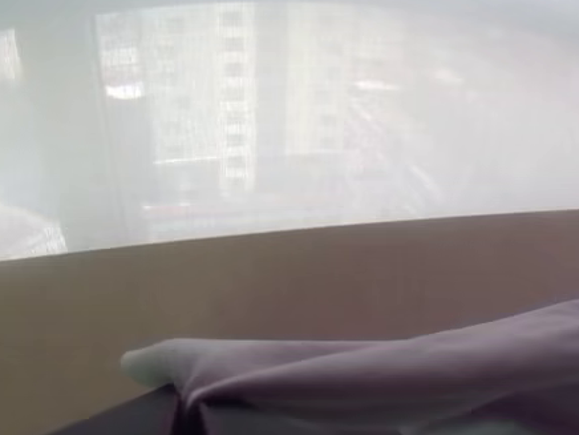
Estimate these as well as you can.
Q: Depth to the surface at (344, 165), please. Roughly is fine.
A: 55 centimetres
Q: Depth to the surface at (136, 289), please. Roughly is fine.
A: 27 centimetres
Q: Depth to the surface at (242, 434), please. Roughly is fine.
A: 6 centimetres
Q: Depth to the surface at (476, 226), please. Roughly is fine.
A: 36 centimetres
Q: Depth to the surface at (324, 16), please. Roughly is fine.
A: 45 centimetres
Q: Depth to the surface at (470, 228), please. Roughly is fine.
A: 36 centimetres
